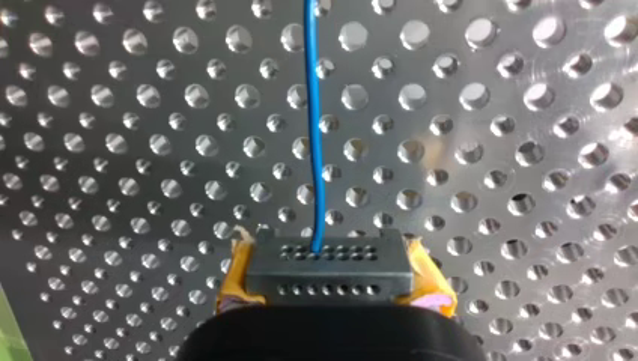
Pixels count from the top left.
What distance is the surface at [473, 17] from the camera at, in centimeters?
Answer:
14.0 cm.
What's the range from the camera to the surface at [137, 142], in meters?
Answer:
It's about 0.186 m away.
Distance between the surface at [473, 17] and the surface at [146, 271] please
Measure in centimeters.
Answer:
Just about 18.0 cm.
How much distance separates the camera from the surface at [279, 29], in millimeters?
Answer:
153 mm, roughly.
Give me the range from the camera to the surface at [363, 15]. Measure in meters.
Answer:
Estimated at 0.146 m.
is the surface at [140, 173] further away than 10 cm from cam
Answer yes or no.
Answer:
yes
